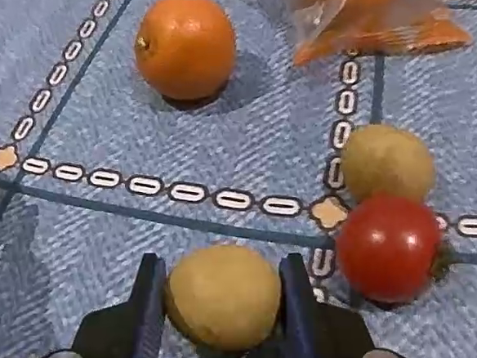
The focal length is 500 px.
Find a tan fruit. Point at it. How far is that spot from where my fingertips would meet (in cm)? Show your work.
Where the fingertips would meet: at (220, 282), depth ≈ 12.9 cm
Tan fruit: at (221, 297), depth ≈ 10.7 cm
Forward = object depth - fingertip depth = 10.7 - 12.9 = -2.2 cm
Right of the fingertips ≈ 0.0 cm
Down from the fingertips ≈ -0.3 cm
Total distance = sqrt(forward^2 + right^2 + down^2) = sqrt((-2.2)^2 + 0.0^2 + (-0.3)^2) = 2.2 cm
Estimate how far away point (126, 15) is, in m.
0.245
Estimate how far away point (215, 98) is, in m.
0.197
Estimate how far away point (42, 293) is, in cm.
15.2
